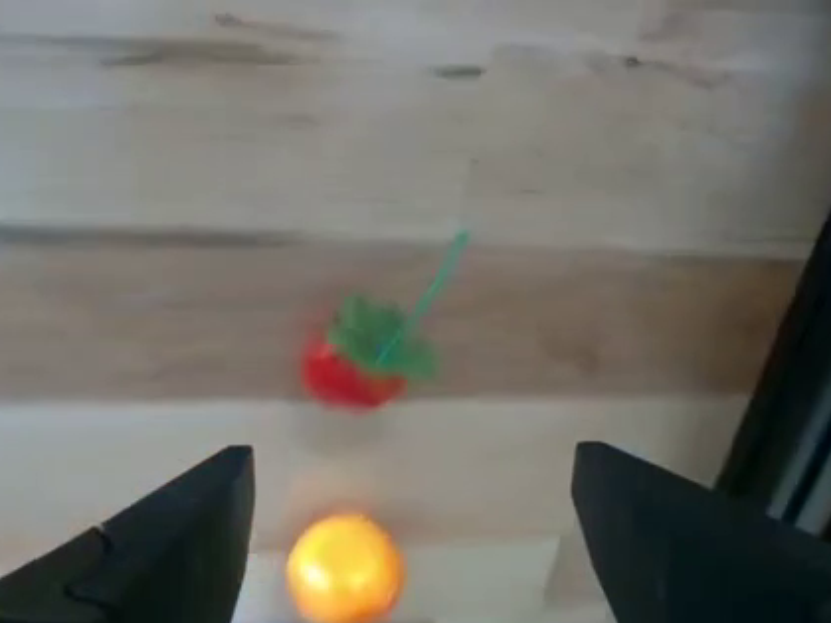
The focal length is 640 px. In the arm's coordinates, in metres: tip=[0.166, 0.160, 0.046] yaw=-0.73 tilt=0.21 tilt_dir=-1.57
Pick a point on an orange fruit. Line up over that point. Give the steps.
Orange fruit: pixel (345, 564)
Going straight down, the gripper lands at: (372, 306)
Error right in the picture ≈ -0.011 m
Error up in the picture ≈ -0.062 m
Picture right, in the arm's axes = (cos(yaw), sin(yaw)) = (cos(-0.73), sin(-0.73)) = (0.745, -0.667)
Picture up, in the arm's axes = (-sin(yaw), cos(yaw)) = (0.667, 0.745)
Move = error right × picture right + error up × picture up = -0.011 × (0.745, -0.667) + (-0.062) × (0.667, 0.745) = (-0.050, -0.039) m
New position = tip + move = (0.166, 0.160) + (-0.050, -0.039) = (0.116, 0.121) m
Length of the move = √((-0.050)² + (-0.039)²) = 0.063 m
Lined up already (within 0.02 m)? 0.063 ≥ 0.02, so no
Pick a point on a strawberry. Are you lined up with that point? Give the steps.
Strawberry: pixel (367, 356)
Going straight down, the gripper lands at: (372, 306)
Error right in the picture ≈ -0.002 m
Error up in the picture ≈ -0.013 m
Picture right, in the arm's axes = (cos(yaw), sin(yaw)) = (cos(-0.73), sin(-0.73)) = (0.745, -0.667)
Picture up, in the arm's axes = (-sin(yaw), cos(yaw)) = (0.667, 0.745)
Move = error right × picture right + error up × picture up = -0.002 × (0.745, -0.667) + (-0.013) × (0.667, 0.745) = (-0.010, -0.008) m
New position = tip + move = (0.166, 0.160) + (-0.010, -0.008) = (0.156, 0.152) m
Length of the move = √((-0.010)² + (-0.008)²) = 0.013 m
Lined up (within 0.02 m)? 0.013 < 0.02, so yes
